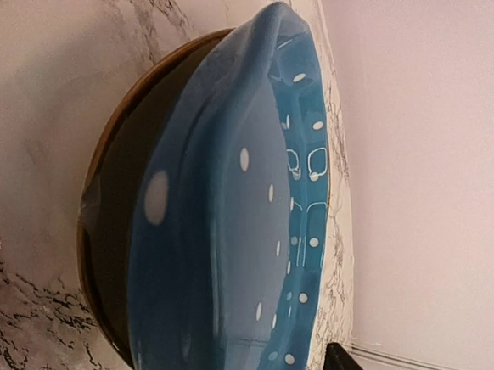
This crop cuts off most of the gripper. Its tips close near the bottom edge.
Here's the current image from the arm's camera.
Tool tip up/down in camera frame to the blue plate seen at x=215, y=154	up
